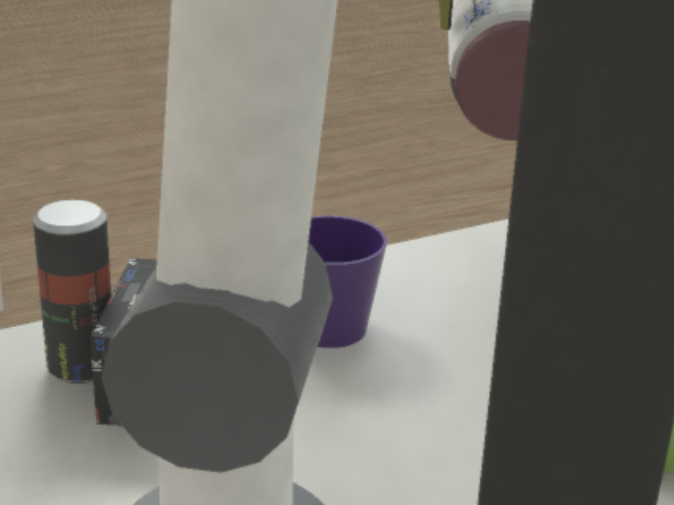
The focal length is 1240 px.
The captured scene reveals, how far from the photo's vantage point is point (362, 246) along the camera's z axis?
102.7cm

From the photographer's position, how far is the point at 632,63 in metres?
0.278

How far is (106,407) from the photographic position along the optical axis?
888 millimetres

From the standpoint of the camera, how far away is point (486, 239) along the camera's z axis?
1192mm

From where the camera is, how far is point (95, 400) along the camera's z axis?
0.886 m

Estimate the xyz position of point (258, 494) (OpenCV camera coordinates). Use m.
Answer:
(-0.044, 0.135, 0.685)

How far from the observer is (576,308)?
1.023ft

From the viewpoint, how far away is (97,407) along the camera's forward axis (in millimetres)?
889

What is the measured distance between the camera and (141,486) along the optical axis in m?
0.832

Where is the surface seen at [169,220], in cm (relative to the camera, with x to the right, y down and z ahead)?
(-8.4, -1.6, 62.0)
